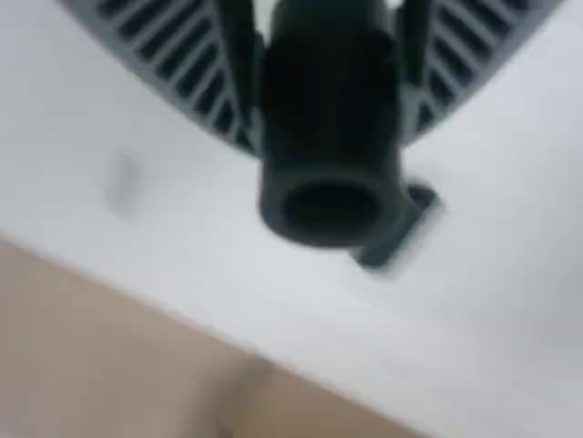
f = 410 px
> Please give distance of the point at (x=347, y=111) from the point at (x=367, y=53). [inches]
0.5in.
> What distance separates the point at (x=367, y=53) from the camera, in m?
0.085m.
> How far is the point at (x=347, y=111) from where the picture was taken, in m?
0.082m.
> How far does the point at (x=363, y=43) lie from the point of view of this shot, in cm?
8.5cm.
